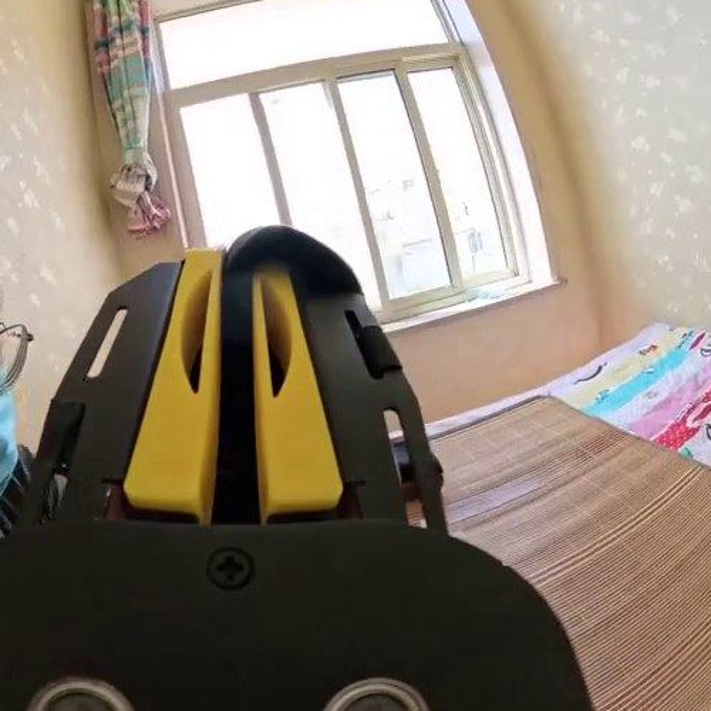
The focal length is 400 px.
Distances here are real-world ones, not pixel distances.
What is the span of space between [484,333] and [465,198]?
602 millimetres

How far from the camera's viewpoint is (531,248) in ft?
5.635

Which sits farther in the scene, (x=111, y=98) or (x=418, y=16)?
(x=418, y=16)

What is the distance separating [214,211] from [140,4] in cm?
92.7

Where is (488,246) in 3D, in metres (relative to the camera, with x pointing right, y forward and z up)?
(0.618, 1.772, 0.455)

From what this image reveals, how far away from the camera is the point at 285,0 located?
1335mm

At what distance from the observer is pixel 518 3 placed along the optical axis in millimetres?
1317

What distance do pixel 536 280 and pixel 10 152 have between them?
1.954 metres

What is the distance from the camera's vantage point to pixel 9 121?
0.590m

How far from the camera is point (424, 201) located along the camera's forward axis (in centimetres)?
165.6

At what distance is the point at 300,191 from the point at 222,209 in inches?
13.13

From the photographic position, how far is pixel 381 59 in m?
1.473

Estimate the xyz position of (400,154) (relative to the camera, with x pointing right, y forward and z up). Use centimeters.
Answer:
(23.2, 159.8, 83.4)

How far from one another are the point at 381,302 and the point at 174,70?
136.4cm

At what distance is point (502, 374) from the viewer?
5.395 ft

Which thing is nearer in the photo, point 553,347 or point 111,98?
point 111,98

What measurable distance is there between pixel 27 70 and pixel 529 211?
6.385ft

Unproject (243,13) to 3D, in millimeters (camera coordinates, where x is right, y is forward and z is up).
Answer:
(-401, 1309, 1516)

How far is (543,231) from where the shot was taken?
1.609 meters

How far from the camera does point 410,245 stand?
1.673 metres
